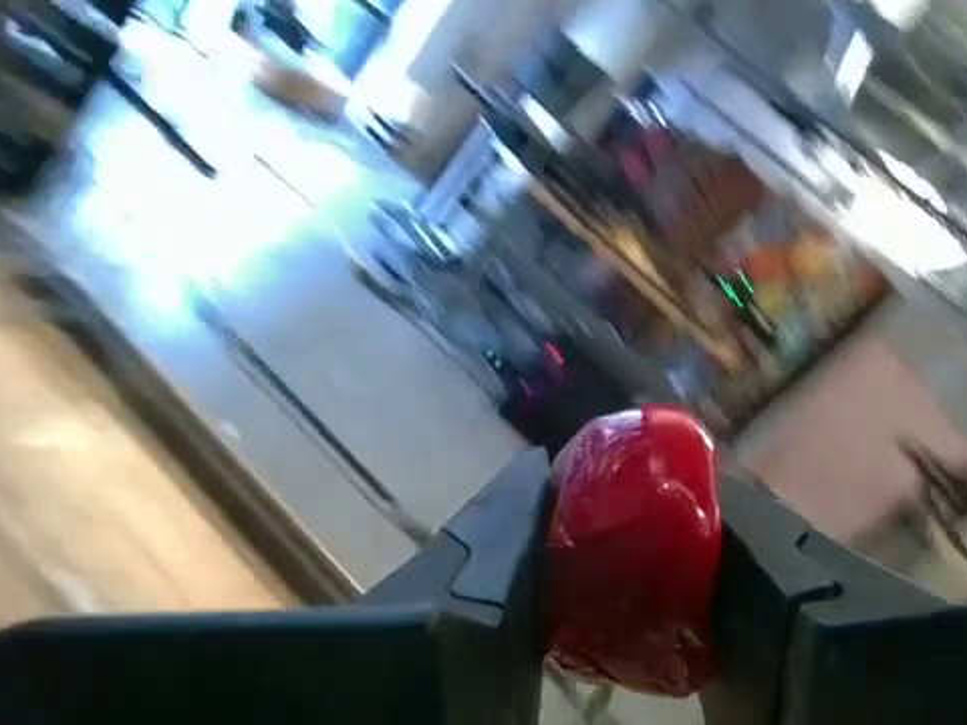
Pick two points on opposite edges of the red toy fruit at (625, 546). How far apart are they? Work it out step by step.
True size ~ 2.0 cm
Edges: (549, 541), (719, 554)
Size in the image = sqrt((719 - 549)**2 + (554 - 541)**2) = 170 px
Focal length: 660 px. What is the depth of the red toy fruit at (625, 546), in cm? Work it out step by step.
Depth = focal length * true size / size in the image = 660 * 2.0 / 170 = 7.8 cm
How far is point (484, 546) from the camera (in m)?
0.070
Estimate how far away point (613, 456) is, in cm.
8.2
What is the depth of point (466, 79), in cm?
341.6
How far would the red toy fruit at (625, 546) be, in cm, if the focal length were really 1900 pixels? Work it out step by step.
Depth = focal length * true size / size in the image = 1900 * 2.0 / 170 = 22.4 cm
